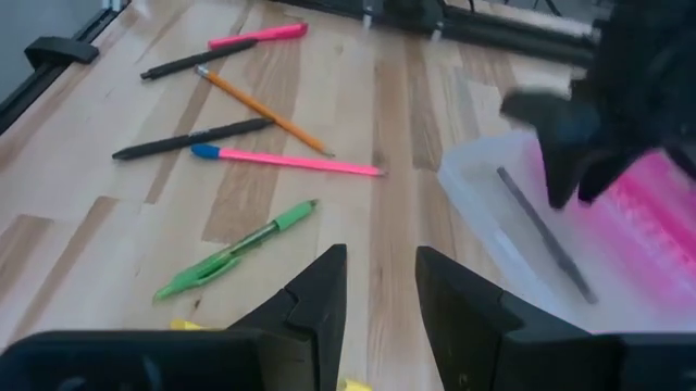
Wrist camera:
> Should someone push the black pencil at 240,128 rightward, as the camera sees it, to bring it within the gripper's reach?
yes
> Would a coin placed midway between the orange pencil at 312,141 and the pink pencil at 207,151 be on the right of the pink pencil at 207,151 in the photo?
yes
> Suppose a sheet of paper hides the photo's left half. Would most of the pink pencil at 207,151 be hidden?
yes
